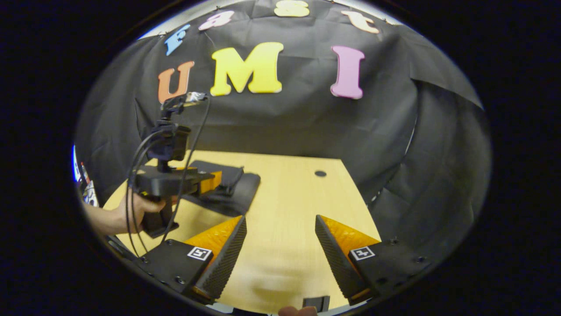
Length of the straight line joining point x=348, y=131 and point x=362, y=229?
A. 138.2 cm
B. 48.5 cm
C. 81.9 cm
B
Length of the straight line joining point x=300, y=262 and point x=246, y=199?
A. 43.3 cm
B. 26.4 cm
B
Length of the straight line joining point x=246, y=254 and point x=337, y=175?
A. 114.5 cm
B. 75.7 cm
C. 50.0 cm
C
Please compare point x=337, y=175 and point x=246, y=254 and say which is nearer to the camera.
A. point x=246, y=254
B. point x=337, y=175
A
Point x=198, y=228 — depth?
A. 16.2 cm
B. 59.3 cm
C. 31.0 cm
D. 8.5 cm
C
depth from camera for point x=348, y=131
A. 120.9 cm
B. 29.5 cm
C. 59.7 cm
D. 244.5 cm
C
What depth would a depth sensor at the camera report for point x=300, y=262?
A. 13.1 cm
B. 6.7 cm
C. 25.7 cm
C
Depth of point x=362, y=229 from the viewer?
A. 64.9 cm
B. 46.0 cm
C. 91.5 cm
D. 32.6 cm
D
